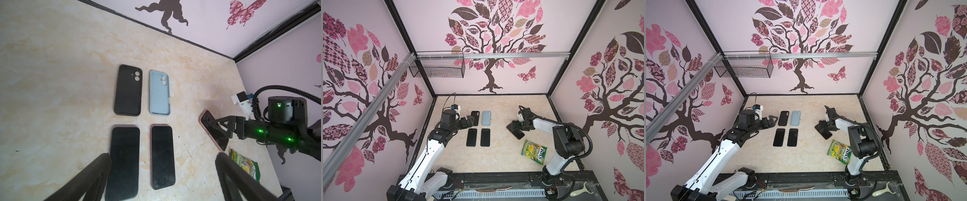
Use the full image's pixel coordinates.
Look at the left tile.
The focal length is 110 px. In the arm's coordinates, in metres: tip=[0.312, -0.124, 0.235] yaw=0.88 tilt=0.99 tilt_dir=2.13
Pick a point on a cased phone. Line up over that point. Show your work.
Cased phone: at (204, 125)
Going straight down, the gripper lands at: (121, 156)
Gap right in the image ≈ 0.289 m
Gap up in the image ≈ 0.096 m
Image right, in the arm's axes = (cos(yaw), sin(yaw)) = (cos(0.88), sin(0.88)) = (0.637, 0.771)
Image up, in the arm's axes = (-sin(yaw), cos(yaw)) = (-0.771, 0.637)
Move = gap right × image right + gap up × image up = 0.289 × (0.637, 0.771) + 0.096 × (-0.771, 0.637) = (0.110, 0.284) m
Target = tip + move = (0.312, -0.124) + (0.110, 0.284) = (0.422, 0.160) m
Distance to move = √(0.110² + 0.284²) = 0.305 m
Lined up already (within 0.02 m)? 0.305 ≥ 0.02, so no
